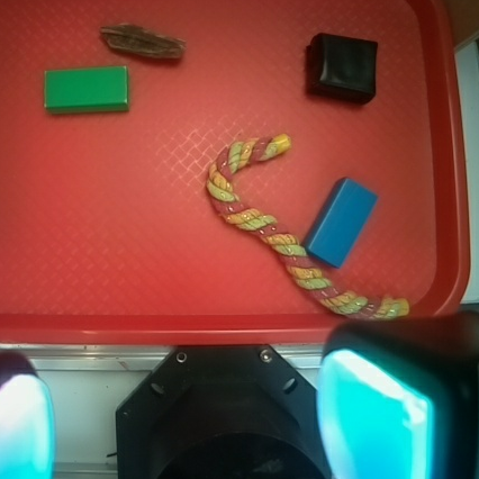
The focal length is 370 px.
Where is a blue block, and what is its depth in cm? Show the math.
Location: (343, 222)
Edges: (319, 260), (361, 185)
Size in pixels = √((361 − 319)² + (260 − 185)²) = 86 px
Physical size ≈ 6.1 cm
Distance from the camera = focal length × physical size / size in pixels = 370 × 6.1 / 86 = 26.2 cm
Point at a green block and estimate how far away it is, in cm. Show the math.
Location: (87, 91)
Edges: (44, 90), (128, 88)
Size in pixels = √((128 − 44)² + (90 − 88)²) = 84 px
Physical size ≈ 6.2 cm
Distance from the camera = focal length × physical size / size in pixels = 370 × 6.2 / 84 = 27.3 cm
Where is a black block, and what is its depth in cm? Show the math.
Location: (343, 68)
Edges: (307, 63), (376, 74)
Size in pixels = √((376 − 307)² + (74 − 63)²) = 70 px
Physical size ≈ 4.9 cm
Distance from the camera = focal length × physical size / size in pixels = 370 × 4.9 / 70 = 25.9 cm
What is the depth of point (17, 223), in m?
0.267
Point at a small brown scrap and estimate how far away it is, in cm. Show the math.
Location: (142, 39)
Edges: (101, 33), (183, 51)
Size in pixels = √((183 − 101)² + (51 − 33)²) = 84 px
Physical size ≈ 6.4 cm
Distance from the camera = focal length × physical size / size in pixels = 370 × 6.4 / 84 = 28.2 cm
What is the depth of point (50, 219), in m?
0.267
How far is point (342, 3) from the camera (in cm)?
28.6
